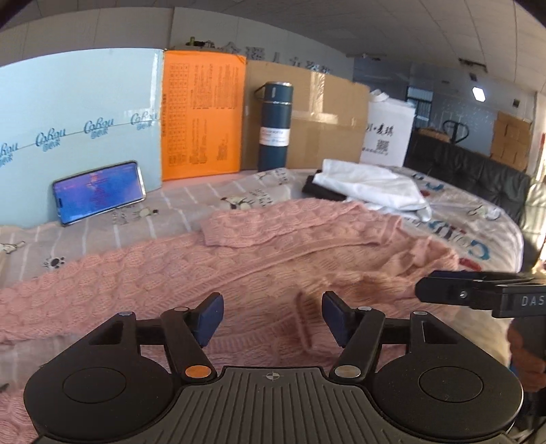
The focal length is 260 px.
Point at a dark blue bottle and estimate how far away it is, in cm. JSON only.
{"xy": [275, 126], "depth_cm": 51.3}
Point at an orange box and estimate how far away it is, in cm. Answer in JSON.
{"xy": [203, 115], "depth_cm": 48.7}
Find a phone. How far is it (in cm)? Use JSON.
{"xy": [98, 191], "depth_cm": 33.7}
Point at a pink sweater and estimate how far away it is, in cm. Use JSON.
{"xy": [239, 266], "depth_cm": 23.6}
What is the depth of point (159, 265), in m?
0.225
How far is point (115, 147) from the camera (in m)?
0.350
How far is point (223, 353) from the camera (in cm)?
14.4
